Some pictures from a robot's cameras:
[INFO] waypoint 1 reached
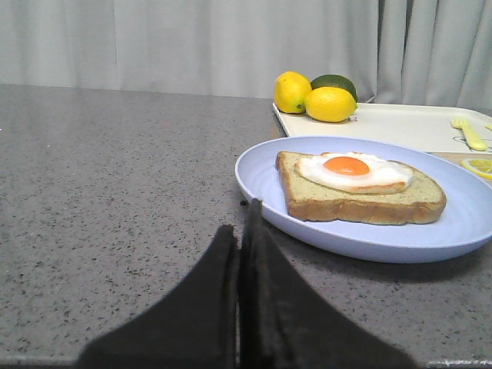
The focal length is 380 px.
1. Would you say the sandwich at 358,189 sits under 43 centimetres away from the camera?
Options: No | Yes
Yes
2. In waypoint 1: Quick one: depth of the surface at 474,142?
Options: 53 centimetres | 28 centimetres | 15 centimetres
53 centimetres
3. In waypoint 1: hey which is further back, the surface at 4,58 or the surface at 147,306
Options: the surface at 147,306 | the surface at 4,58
the surface at 4,58
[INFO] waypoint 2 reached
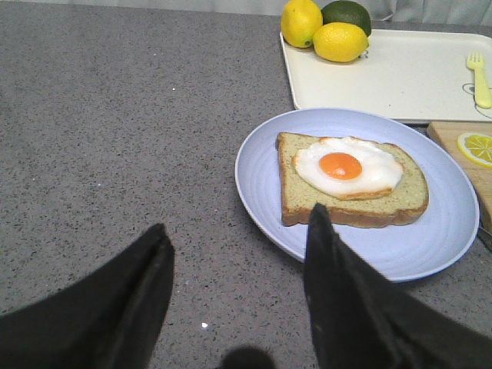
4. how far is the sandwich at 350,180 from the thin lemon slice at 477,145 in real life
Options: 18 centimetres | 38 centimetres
18 centimetres
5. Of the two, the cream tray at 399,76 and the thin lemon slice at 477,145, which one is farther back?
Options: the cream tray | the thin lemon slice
the cream tray
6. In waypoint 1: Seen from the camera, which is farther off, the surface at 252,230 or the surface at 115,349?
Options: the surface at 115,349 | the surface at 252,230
the surface at 252,230
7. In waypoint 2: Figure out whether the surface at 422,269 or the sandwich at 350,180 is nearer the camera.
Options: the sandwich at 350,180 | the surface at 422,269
the surface at 422,269
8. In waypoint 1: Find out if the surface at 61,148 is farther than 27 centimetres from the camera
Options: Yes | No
Yes
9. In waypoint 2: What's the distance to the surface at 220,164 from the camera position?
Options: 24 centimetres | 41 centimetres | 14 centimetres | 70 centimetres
41 centimetres
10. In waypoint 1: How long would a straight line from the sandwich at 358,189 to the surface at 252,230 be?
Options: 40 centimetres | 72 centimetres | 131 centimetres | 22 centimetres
22 centimetres
